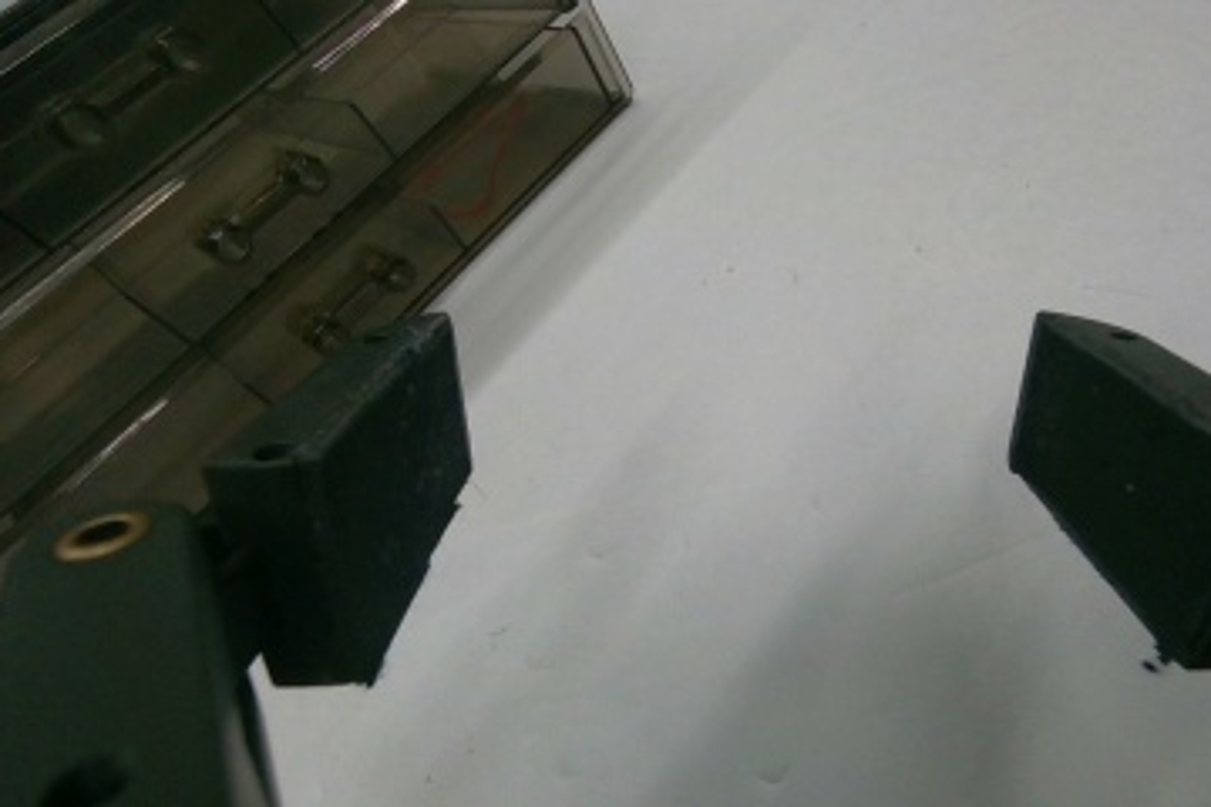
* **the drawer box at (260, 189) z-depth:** 17.9 cm
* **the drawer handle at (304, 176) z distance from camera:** 18.2 cm
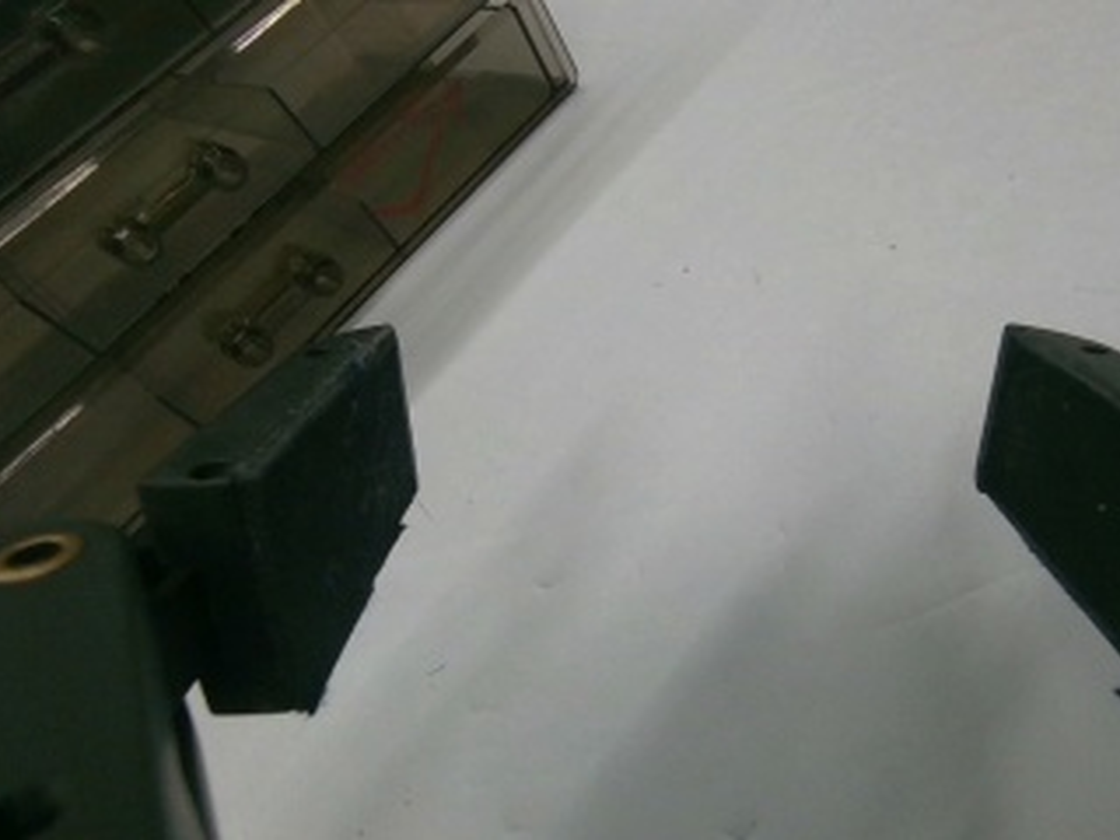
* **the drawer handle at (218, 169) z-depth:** 17.4 cm
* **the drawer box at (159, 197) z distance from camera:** 16.9 cm
